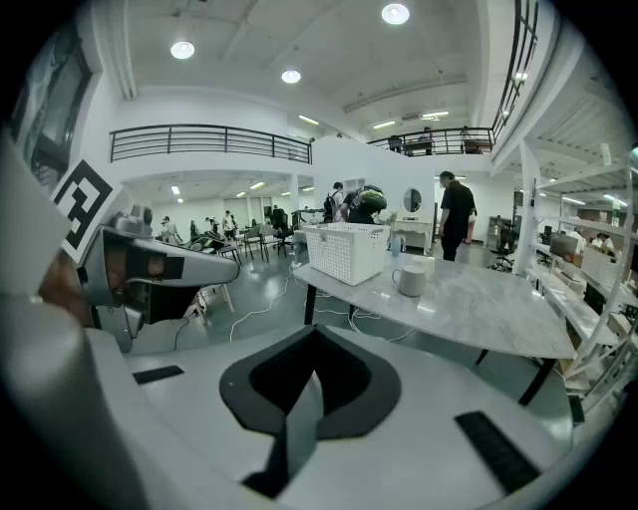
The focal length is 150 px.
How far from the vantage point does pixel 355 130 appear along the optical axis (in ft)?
16.787

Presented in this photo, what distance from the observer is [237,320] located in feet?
4.645

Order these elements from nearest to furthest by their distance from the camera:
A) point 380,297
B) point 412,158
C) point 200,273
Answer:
point 200,273 → point 380,297 → point 412,158

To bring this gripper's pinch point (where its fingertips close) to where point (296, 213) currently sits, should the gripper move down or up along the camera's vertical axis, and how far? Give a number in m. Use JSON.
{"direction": "up", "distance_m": 1.218}

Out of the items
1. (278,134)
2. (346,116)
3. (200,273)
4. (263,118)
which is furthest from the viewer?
(346,116)

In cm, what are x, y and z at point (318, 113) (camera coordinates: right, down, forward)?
(-2.9, -504.9, 425.7)

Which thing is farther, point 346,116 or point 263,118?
point 346,116

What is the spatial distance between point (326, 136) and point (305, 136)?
956mm

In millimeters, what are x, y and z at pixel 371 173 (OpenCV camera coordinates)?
(1376, -2105, 3604)

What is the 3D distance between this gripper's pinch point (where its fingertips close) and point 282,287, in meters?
2.090

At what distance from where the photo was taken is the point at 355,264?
538 millimetres

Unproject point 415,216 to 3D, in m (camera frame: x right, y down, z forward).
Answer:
(2.284, -0.873, 3.188)

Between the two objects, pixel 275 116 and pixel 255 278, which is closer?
pixel 255 278

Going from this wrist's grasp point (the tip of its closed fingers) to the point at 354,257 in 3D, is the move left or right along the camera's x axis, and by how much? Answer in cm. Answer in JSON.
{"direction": "right", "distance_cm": 13.2}

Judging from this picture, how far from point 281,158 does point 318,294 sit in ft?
14.720

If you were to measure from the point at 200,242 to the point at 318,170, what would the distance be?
13.929 ft

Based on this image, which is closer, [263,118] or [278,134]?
[263,118]

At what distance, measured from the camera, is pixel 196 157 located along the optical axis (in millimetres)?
2769

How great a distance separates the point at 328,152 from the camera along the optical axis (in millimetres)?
4265

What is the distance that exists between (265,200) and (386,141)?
4767mm

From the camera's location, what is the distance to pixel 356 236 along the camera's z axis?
499mm

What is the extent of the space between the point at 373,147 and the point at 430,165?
1.533 metres

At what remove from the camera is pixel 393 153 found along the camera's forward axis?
317.7 cm

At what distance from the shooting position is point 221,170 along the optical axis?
3.309m

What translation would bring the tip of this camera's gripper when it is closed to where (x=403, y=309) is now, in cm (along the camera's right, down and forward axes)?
(26.4, 11.9, 30.5)

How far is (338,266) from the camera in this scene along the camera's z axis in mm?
606

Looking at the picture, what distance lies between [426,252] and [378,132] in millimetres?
4616
